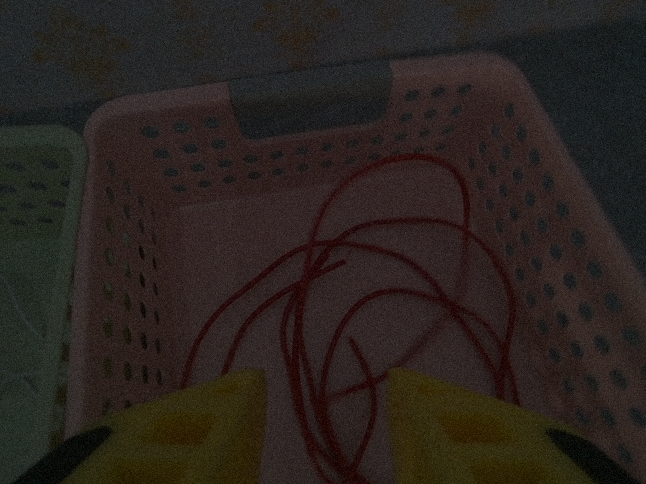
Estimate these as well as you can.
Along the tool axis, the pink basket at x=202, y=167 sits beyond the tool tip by 6 inches.
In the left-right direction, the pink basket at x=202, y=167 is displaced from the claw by 3 inches left.
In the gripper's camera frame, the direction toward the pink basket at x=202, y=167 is up.
